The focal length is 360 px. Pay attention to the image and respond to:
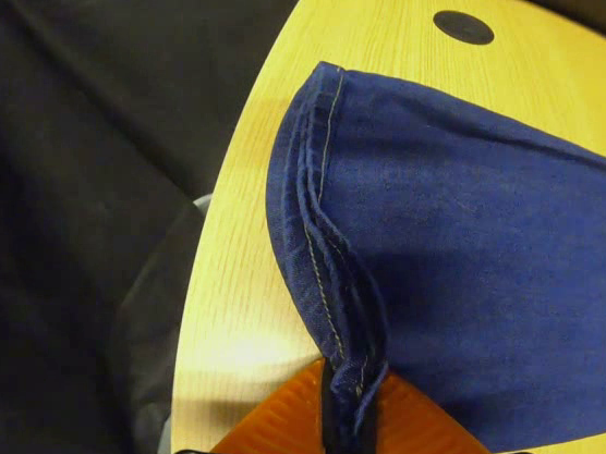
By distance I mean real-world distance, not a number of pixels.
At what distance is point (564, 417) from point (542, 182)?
0.498 feet

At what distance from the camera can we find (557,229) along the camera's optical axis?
5.99 inches

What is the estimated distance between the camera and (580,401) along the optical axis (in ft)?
0.39

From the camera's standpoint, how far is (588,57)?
21.0cm

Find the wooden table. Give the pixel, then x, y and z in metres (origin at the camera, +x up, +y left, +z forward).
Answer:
[379, 32], at (0.158, -0.049, 0.208)

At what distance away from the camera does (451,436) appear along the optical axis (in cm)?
7.5

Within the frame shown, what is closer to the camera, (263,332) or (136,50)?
(263,332)

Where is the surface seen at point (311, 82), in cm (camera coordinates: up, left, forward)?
(9.3, -0.2, 18.3)

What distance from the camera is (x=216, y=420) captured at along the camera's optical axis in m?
0.13

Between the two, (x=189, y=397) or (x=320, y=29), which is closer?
(x=189, y=397)

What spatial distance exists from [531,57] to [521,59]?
0.048 feet

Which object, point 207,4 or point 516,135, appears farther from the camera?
point 207,4

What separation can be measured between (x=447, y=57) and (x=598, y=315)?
21.3cm

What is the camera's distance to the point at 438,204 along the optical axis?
15.8 centimetres

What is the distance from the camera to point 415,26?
0.692 feet

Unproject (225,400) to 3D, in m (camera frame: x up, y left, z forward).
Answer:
(-0.086, 0.038, 0.135)

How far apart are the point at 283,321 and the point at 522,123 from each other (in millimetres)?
184

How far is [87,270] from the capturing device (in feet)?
1.45
